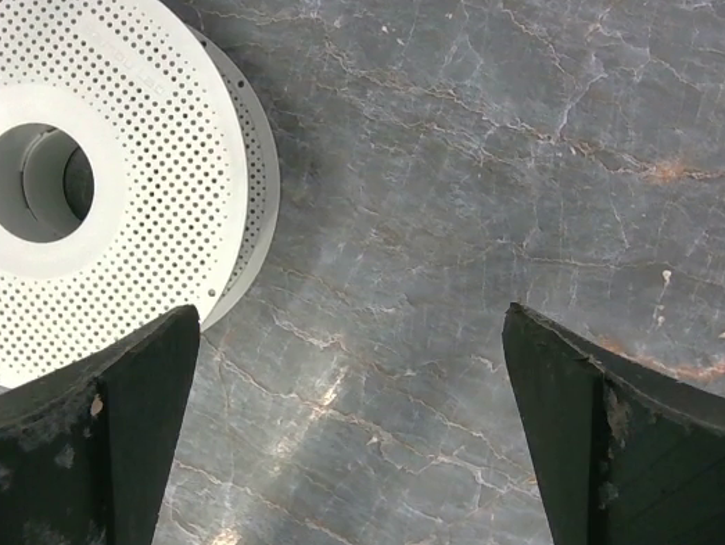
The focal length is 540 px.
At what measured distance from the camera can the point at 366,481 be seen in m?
0.325

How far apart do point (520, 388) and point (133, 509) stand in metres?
0.092

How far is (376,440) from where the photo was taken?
0.321 m

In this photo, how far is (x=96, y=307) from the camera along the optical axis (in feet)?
0.817

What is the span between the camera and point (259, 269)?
308 mm

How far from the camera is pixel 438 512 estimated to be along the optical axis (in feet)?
1.066

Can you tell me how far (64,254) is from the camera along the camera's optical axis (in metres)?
0.247

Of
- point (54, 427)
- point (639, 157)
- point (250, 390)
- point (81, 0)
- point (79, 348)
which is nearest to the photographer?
point (54, 427)

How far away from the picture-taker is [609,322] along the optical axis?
301 mm

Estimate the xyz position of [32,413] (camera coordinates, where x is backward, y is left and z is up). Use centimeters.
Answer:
(-8.0, 4.9, -2.1)

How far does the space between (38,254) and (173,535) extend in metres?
0.198

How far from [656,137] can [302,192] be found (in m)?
0.191

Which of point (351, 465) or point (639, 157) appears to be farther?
point (351, 465)

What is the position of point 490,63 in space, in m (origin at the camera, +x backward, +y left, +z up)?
(-0.284, -0.068, 0.111)

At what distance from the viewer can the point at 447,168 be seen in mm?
294

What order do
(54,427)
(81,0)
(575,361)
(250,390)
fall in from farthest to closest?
1. (250,390)
2. (81,0)
3. (575,361)
4. (54,427)

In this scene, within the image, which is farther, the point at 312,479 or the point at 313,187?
the point at 312,479

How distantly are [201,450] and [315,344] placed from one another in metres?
0.097

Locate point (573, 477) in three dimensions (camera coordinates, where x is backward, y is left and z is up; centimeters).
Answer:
(-10.7, -4.1, -4.0)

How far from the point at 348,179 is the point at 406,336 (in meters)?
0.094

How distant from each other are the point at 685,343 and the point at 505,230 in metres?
0.117

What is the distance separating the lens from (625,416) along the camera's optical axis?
8.6cm

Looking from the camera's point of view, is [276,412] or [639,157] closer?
[639,157]
